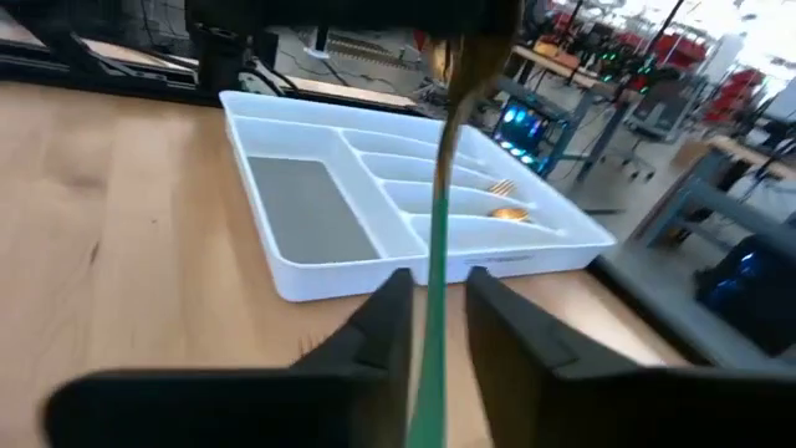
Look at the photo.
the tray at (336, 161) distance along gripper axis (centimeters):
37.3
the tray sideways distance from gripper (centimeters; count right as positive):
-8.1
